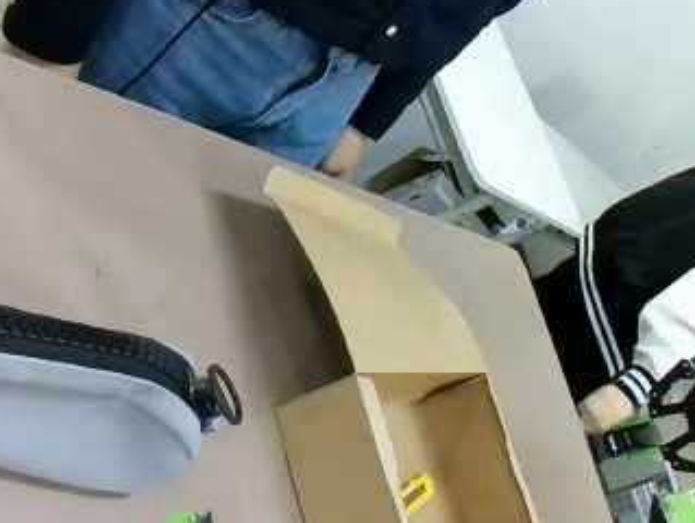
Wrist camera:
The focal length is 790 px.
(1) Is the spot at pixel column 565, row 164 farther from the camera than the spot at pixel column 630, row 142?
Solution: no
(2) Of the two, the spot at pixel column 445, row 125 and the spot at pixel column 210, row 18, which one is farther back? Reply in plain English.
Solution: Looks like the spot at pixel column 445, row 125.
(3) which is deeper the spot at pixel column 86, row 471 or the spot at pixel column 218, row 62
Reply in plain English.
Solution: The spot at pixel column 218, row 62 is further away.
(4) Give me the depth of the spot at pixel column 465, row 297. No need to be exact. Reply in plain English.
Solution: I'd estimate 1.01 m.
